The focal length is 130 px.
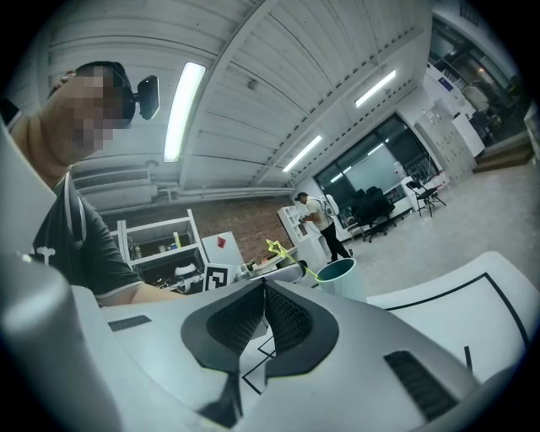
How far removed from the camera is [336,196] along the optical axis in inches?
165.06

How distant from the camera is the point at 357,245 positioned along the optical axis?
114.79 inches

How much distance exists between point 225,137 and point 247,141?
46.8 centimetres

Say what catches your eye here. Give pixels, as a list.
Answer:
- cup (342, 274)

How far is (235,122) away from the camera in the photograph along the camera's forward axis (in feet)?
5.864

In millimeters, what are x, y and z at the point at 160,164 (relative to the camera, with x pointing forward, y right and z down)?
(1737, -1852, -881)

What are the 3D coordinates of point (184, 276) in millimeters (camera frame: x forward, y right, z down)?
(1410, -1096, 797)

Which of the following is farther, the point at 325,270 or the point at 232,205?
the point at 232,205

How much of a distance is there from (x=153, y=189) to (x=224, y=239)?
1.498 metres

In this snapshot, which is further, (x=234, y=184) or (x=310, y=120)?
(x=234, y=184)

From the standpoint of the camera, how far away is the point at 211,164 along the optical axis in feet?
7.874

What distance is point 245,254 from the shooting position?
282.1 centimetres

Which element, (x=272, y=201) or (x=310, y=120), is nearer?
(x=310, y=120)

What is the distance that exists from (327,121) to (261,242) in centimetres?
351.0

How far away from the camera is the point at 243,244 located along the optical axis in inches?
114.89

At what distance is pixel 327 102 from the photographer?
184.0 centimetres

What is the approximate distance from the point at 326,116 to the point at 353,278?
11.502ft

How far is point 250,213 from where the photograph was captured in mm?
3504
